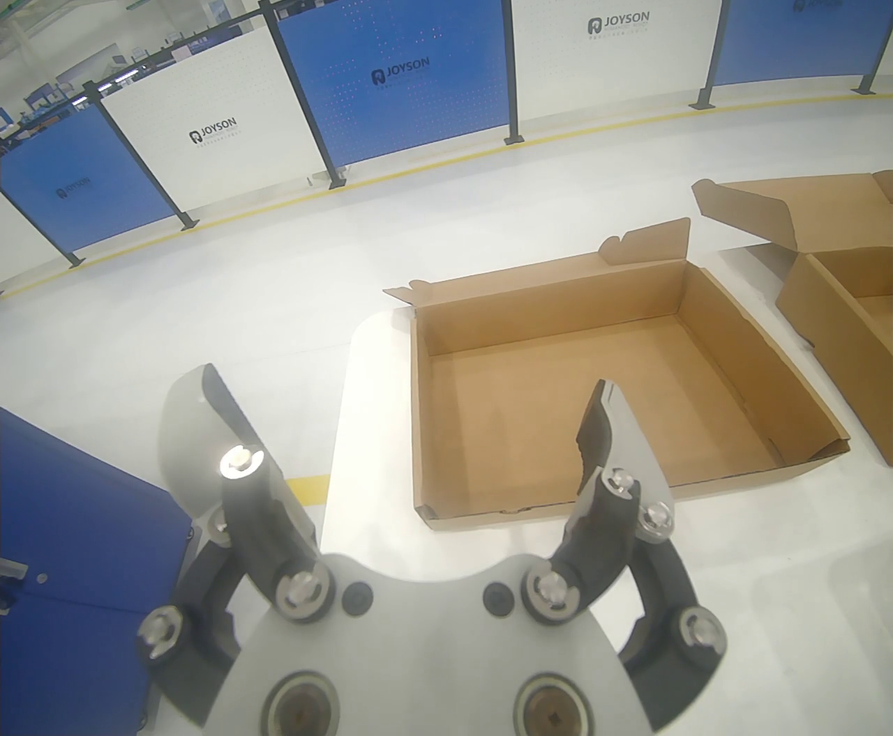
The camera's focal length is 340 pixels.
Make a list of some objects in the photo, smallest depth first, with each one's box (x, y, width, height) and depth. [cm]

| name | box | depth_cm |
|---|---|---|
| open cardboard box | [387, 218, 461, 310] | 39.1 |
| white partition panel | [513, 0, 208, 119] | 213.3 |
| blue partition panel | [280, 0, 229, 166] | 221.7 |
| white partition panel | [105, 27, 219, 183] | 234.9 |

